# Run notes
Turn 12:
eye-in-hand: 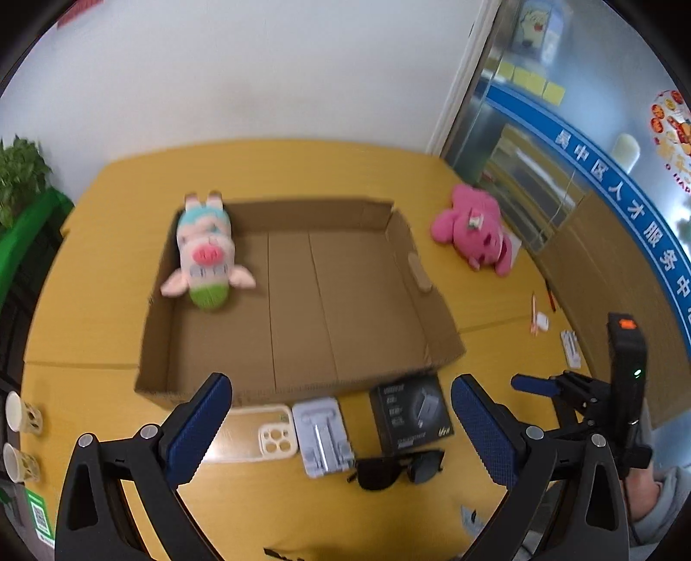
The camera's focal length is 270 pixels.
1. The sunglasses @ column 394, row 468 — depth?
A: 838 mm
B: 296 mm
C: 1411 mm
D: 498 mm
B
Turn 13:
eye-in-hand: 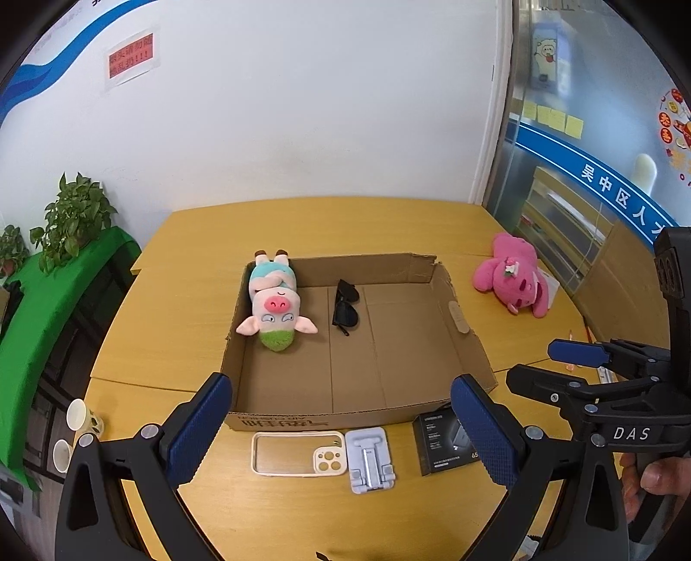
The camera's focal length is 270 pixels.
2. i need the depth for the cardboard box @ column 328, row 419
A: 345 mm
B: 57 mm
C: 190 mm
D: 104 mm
A
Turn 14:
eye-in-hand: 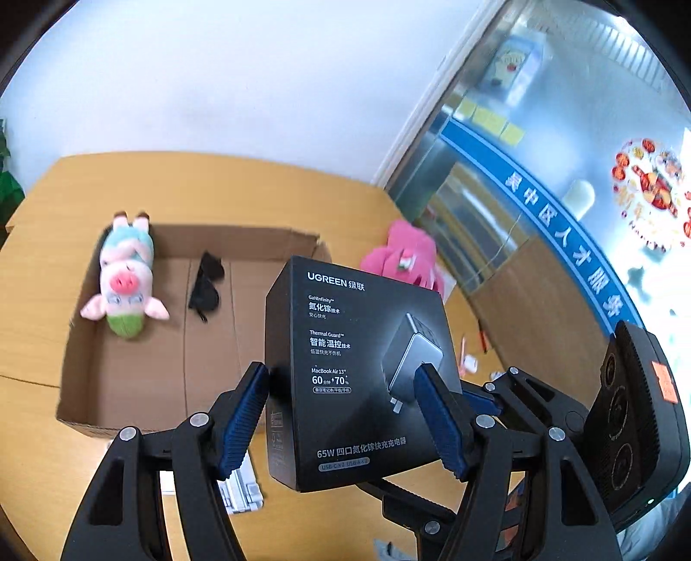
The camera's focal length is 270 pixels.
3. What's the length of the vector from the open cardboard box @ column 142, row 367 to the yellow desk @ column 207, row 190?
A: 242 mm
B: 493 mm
B
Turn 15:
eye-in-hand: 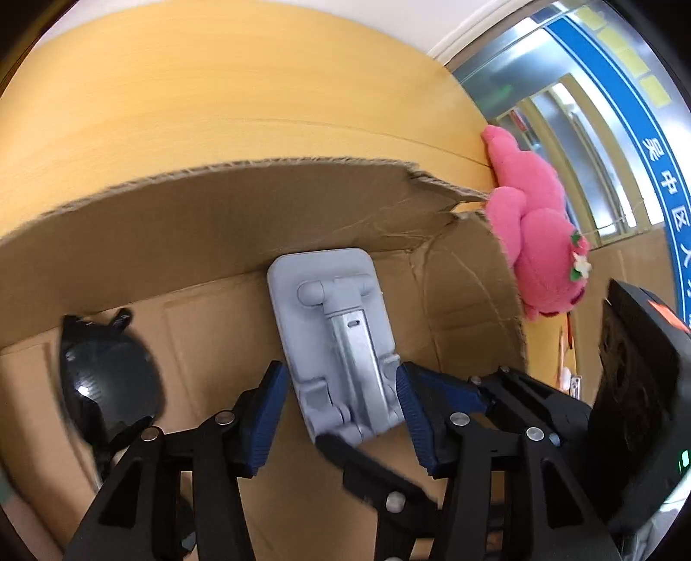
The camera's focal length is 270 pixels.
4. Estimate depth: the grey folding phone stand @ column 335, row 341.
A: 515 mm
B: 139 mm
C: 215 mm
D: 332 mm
B
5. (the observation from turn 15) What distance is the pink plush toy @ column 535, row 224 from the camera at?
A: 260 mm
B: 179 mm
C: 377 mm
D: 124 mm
A
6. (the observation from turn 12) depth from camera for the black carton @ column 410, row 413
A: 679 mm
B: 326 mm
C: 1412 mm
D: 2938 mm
B
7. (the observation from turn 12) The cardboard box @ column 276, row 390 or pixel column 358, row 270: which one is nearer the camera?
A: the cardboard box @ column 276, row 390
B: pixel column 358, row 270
A
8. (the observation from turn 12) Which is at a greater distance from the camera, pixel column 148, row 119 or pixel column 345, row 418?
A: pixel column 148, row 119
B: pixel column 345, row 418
A
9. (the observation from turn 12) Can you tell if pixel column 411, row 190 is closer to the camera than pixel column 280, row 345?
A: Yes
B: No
B
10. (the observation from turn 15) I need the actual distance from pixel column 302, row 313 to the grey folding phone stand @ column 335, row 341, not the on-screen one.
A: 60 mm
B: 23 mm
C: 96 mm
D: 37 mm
B
